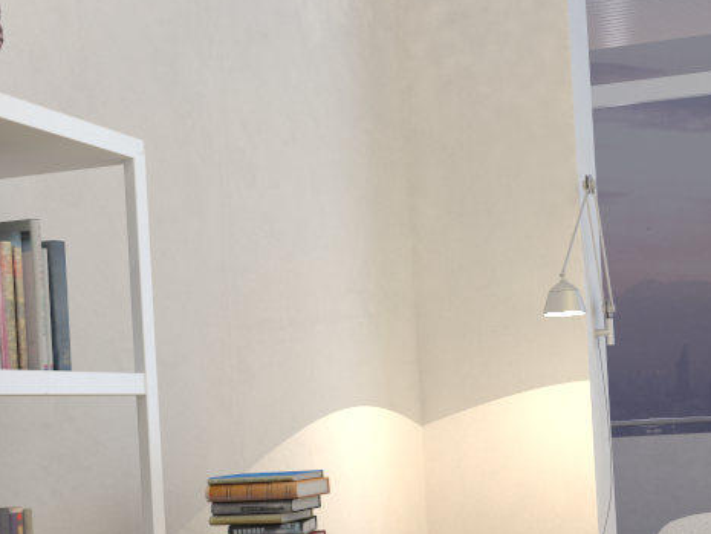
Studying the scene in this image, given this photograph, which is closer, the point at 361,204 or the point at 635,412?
the point at 361,204

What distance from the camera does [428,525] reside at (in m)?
5.44

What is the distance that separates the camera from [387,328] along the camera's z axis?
5235 millimetres

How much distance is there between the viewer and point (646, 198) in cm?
1270

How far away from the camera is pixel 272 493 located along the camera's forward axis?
331cm

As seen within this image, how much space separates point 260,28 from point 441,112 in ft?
4.27

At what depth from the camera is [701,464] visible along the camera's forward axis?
863 centimetres

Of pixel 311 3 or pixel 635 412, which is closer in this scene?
pixel 311 3

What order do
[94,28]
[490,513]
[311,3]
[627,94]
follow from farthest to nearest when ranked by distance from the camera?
[627,94], [490,513], [311,3], [94,28]

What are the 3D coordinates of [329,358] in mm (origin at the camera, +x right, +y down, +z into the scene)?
(-88, 316, 4692)

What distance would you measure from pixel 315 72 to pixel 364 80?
0.47 metres

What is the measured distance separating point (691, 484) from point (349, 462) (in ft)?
14.8

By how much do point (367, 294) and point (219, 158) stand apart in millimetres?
1154

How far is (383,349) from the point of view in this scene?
17.0 ft

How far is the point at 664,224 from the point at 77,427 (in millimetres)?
10128

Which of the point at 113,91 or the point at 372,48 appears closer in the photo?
the point at 113,91

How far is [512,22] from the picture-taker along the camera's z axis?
18.0 ft

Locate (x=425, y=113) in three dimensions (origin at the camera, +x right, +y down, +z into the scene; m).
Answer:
(0.29, -0.62, 5.60)

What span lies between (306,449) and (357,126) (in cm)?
132

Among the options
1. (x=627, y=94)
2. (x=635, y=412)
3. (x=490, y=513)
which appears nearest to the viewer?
(x=490, y=513)

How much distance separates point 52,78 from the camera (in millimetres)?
3354

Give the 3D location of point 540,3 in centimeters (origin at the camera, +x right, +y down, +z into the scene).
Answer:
(74, -104, 545)

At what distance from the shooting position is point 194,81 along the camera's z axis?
400cm
